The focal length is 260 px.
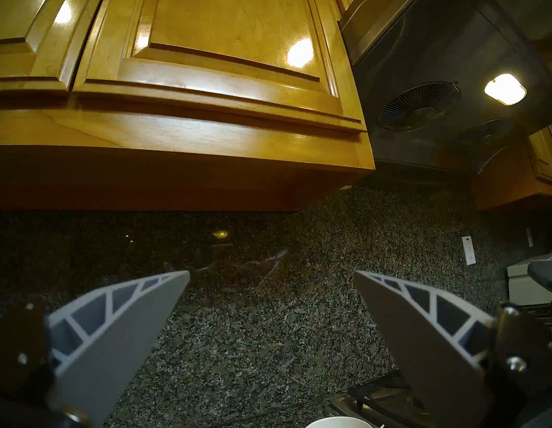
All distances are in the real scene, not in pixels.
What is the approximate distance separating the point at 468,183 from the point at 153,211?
1.233 m

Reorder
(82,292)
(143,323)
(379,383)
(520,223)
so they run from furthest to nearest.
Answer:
(520,223), (379,383), (82,292), (143,323)

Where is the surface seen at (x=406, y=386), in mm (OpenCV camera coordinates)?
(291, 385, 513)

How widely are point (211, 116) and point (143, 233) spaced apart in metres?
0.314

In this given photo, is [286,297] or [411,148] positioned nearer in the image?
[286,297]

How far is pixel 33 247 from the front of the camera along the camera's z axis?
16.10 inches

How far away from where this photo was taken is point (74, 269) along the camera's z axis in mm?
434

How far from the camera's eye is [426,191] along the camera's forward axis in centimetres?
89.6

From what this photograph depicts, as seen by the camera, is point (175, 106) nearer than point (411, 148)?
Yes

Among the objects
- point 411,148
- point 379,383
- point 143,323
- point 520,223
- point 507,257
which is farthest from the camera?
point 520,223

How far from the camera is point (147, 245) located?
500mm

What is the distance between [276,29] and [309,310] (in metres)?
0.585

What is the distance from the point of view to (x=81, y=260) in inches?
17.45

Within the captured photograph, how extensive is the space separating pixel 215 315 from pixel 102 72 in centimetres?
46.8

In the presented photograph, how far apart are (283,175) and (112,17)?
0.332 metres

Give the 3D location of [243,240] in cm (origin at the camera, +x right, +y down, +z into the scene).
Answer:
(-7.4, 6.3, 58.4)

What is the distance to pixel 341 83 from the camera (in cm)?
40.2

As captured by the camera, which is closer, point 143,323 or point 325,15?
point 143,323

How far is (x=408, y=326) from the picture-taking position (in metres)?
0.075

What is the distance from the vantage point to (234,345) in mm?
522

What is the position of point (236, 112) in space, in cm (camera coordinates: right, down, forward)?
(-5.1, -13.2, 32.1)

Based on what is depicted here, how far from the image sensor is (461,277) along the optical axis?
0.879m

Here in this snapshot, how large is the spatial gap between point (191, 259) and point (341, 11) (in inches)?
24.00
